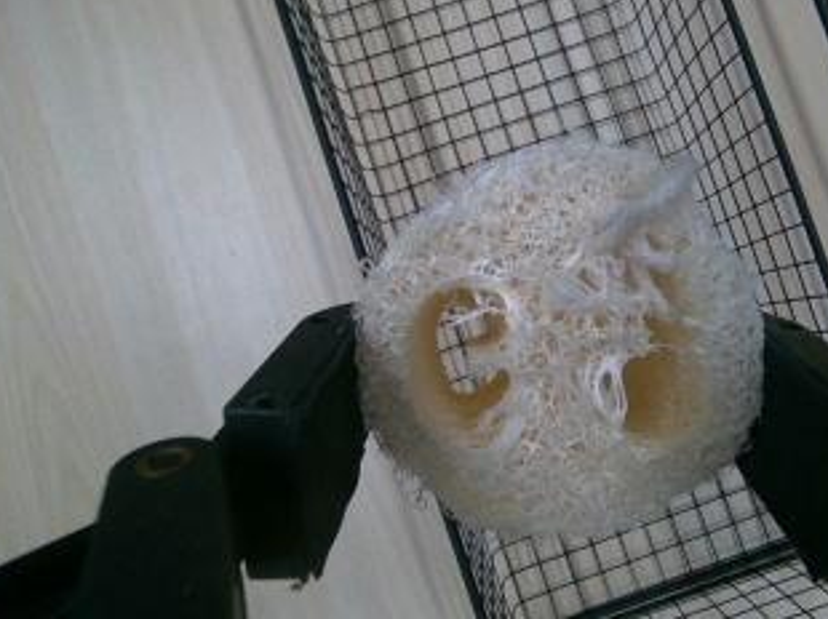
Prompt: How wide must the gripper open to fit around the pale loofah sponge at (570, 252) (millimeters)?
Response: Probably around 54 mm.

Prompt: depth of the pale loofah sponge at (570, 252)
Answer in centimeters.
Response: Roughly 7.1 cm from the viewpoint.

